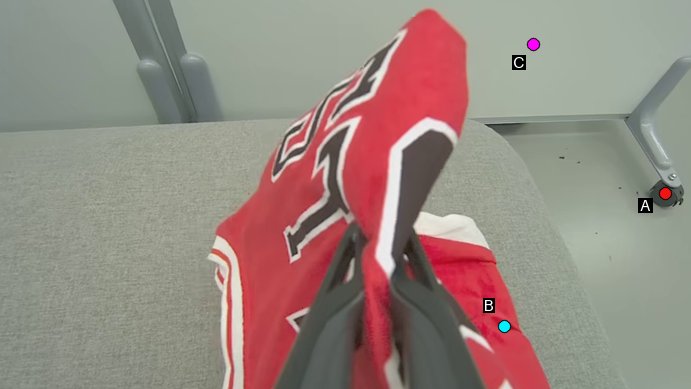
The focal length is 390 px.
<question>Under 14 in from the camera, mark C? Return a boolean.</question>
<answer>false</answer>
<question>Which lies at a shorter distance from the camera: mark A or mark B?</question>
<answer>mark B</answer>
